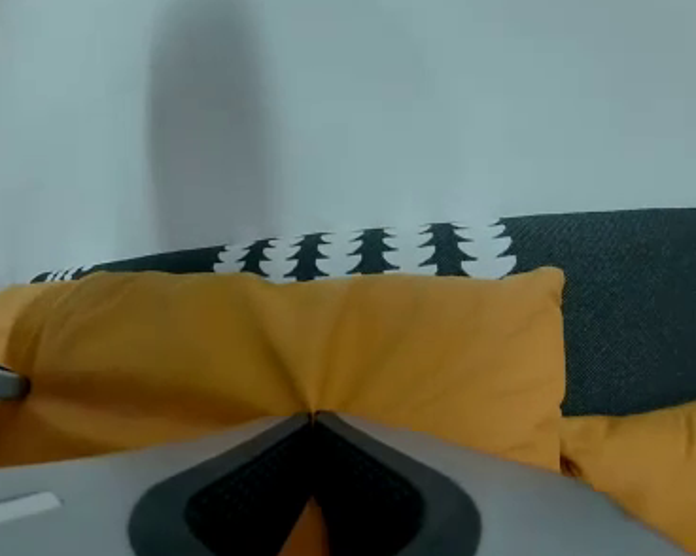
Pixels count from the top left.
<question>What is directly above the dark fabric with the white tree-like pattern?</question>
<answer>A pale, plain wall</answer>
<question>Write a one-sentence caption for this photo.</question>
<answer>A gripper points toward mustard-coloured cushions resting against a dark patterned surface by a pale wall.</answer>
<question>Can you tell how far the wall at [473, 25] is from the camera? Measure in metres. Number only.</question>
<answer>0.211</answer>
<question>What's the as-the-crow-flies distance from the wall at [473, 25] to pixel [263, 112]? Measure in metres. Number only.</question>
<answer>0.240</answer>
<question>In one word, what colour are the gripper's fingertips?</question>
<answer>Black</answer>
